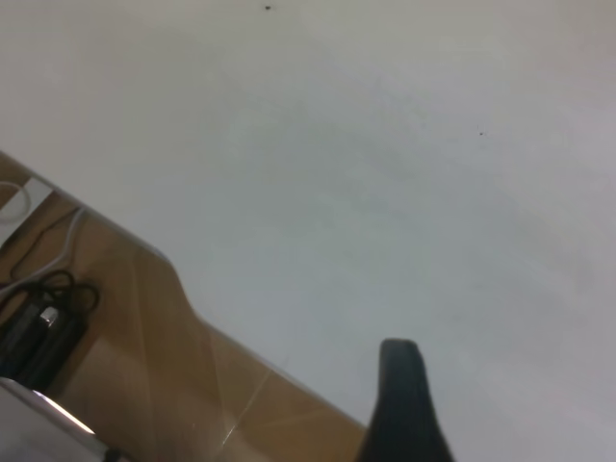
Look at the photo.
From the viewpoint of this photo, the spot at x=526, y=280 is 44 centimetres away.
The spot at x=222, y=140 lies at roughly 48 centimetres from the camera.
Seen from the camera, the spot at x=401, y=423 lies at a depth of 9 centimetres.
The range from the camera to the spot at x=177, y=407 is 124 centimetres.
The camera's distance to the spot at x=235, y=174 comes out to 47 centimetres.
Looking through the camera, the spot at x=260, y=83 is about 50 centimetres away.
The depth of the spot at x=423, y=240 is 45 centimetres.
